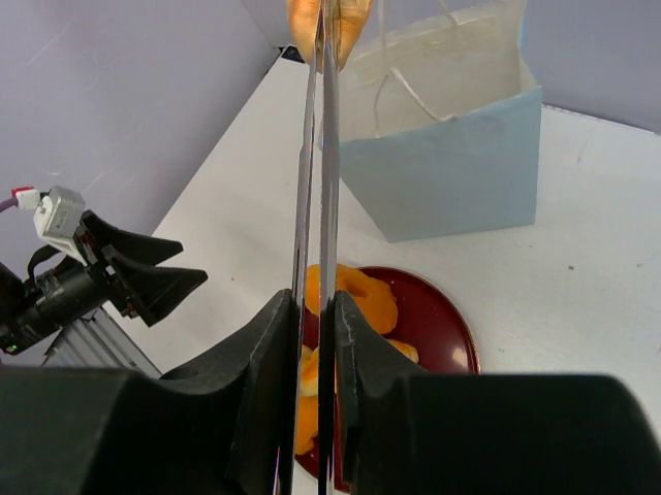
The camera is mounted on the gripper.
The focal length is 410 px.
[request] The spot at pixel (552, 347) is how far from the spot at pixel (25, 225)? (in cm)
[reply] 85.7
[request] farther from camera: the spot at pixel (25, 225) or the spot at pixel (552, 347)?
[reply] spot at pixel (25, 225)
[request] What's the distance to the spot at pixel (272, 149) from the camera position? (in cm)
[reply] 81.2
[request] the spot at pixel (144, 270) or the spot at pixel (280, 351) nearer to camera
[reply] spot at pixel (280, 351)
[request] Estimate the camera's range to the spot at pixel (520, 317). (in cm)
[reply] 52.7
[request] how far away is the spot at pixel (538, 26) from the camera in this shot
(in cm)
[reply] 52.3
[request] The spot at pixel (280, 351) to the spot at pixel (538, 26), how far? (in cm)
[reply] 60.4
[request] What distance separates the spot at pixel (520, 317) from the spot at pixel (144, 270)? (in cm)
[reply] 46.1
